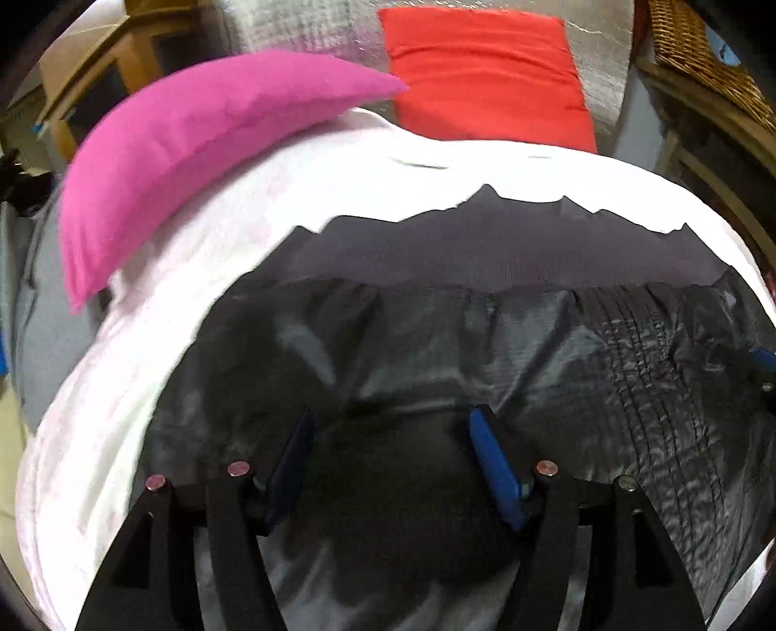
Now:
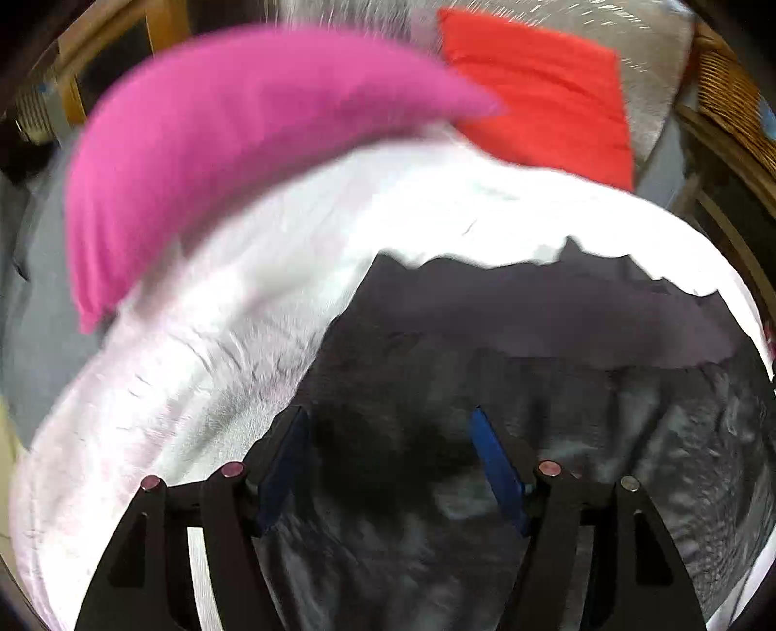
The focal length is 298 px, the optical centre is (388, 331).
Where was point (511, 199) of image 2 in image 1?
[440, 169]
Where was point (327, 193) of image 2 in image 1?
[256, 189]
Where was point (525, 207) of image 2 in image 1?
[453, 174]
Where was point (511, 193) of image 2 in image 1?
[441, 164]
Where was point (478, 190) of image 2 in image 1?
[399, 165]
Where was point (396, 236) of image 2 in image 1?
[315, 215]
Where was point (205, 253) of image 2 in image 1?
[171, 252]
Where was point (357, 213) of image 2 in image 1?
[280, 201]
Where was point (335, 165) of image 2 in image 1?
[262, 165]
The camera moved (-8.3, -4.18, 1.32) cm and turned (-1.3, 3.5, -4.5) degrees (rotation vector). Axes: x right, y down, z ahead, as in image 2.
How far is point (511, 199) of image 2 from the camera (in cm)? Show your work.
In image 1: (440, 169)
Lens distortion: too large to triangulate
Depth by eye: about 29.2 cm
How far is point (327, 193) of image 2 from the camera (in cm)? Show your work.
In image 1: (256, 189)
Lens distortion: too large to triangulate
Depth by eye: about 22.5 cm
